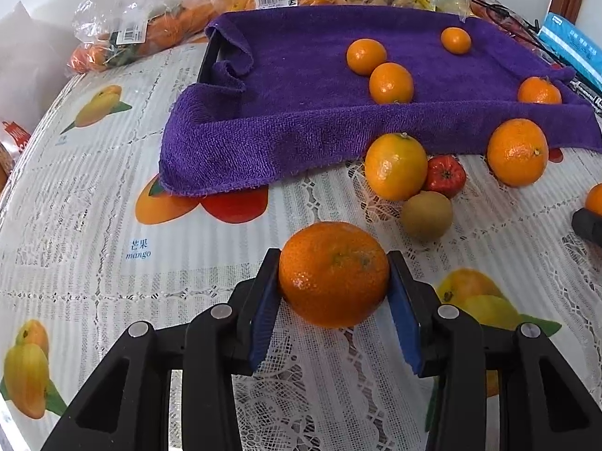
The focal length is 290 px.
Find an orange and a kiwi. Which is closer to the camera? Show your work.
Orange: pixel (333, 273), depth ≈ 9.0 cm
Kiwi: pixel (426, 215), depth ≈ 12.6 cm
Compare the depths: 9.0 < 12.6
Closer: orange
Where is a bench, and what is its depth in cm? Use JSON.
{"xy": [105, 280], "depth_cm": 10.6}
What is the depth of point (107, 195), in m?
0.14
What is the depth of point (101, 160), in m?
0.16
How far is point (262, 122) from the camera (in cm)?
12.8
